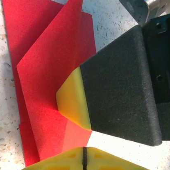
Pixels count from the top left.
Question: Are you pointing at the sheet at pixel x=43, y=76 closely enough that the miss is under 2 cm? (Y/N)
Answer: N

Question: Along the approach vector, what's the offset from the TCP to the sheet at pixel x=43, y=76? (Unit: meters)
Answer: 0.046

